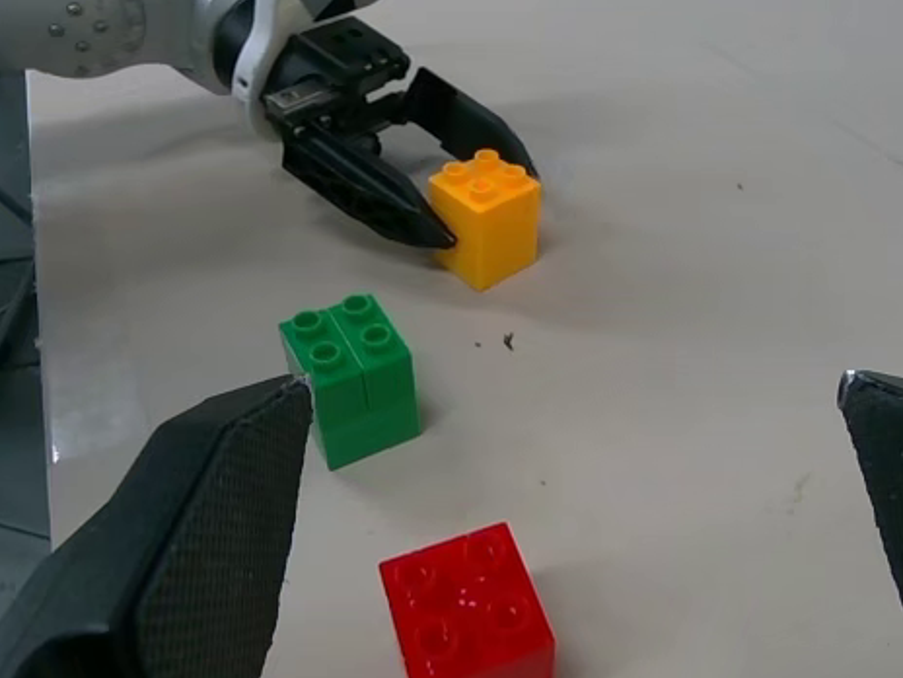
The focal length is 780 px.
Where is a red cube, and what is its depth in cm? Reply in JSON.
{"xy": [471, 628], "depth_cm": 15.6}
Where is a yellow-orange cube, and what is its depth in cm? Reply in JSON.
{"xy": [485, 197], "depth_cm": 27.6}
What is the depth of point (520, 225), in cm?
29.0
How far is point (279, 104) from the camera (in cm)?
29.1
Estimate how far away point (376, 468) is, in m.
0.232
